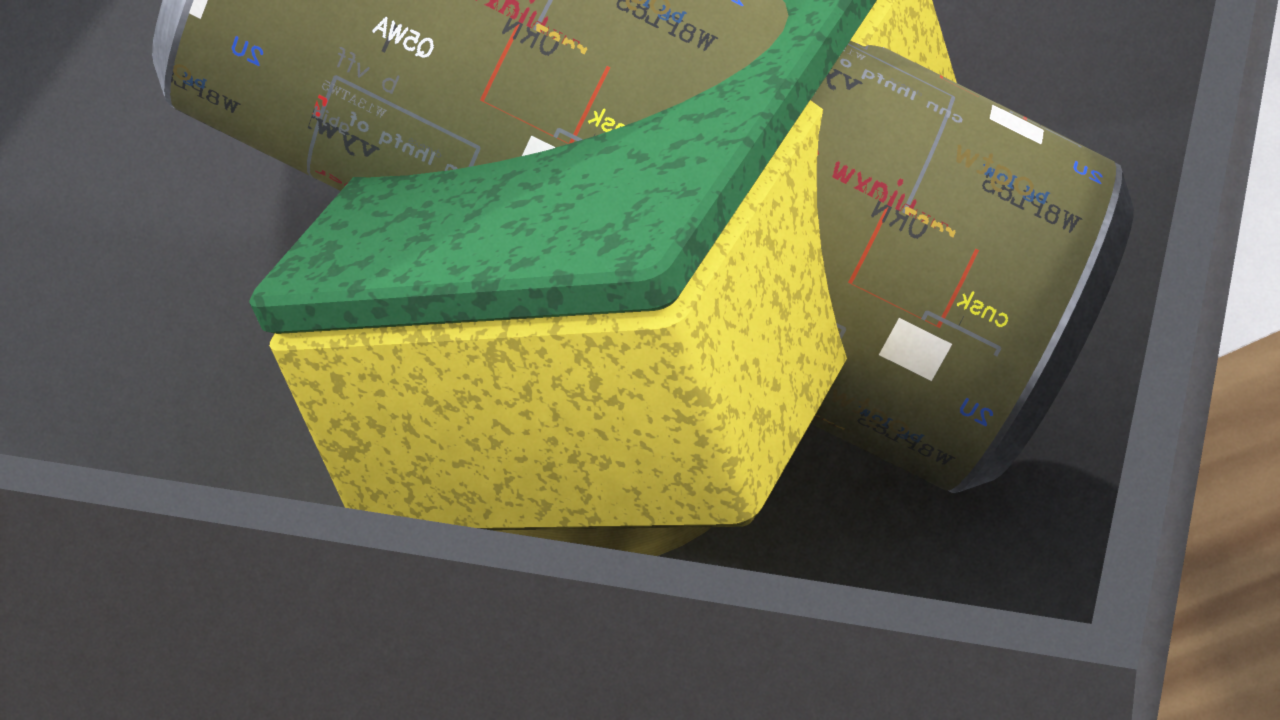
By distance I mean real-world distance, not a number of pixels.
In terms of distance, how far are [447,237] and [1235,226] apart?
0.142m

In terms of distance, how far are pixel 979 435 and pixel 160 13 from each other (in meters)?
0.127

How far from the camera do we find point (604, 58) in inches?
14.18

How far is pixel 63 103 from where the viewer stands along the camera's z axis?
49.6 centimetres

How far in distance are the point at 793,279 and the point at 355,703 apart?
0.082 m

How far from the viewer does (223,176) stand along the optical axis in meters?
0.476

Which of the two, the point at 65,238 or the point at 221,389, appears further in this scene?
the point at 65,238

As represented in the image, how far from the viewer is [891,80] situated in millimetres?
370

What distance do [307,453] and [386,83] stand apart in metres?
0.080

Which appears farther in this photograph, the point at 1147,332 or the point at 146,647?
the point at 1147,332

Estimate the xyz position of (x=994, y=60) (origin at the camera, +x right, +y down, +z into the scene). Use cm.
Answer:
(6.5, -5.5, 49.0)

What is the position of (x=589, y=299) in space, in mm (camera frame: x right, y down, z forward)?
(-6, -7, 328)

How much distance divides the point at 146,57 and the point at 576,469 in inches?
7.66

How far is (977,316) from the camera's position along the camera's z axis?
361 mm

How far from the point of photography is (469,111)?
36.1 centimetres

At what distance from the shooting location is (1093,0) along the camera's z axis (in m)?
0.503

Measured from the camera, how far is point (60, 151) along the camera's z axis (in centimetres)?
48.5

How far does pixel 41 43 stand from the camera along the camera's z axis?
20.15 inches

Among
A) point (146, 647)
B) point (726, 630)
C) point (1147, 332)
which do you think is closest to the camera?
point (726, 630)

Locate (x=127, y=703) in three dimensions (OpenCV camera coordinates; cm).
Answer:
(-6.4, 4.3, 33.2)

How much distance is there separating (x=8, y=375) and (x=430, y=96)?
0.374 ft

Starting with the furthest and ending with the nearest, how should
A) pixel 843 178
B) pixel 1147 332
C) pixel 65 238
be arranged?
pixel 65 238
pixel 1147 332
pixel 843 178

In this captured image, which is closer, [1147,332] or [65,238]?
[1147,332]
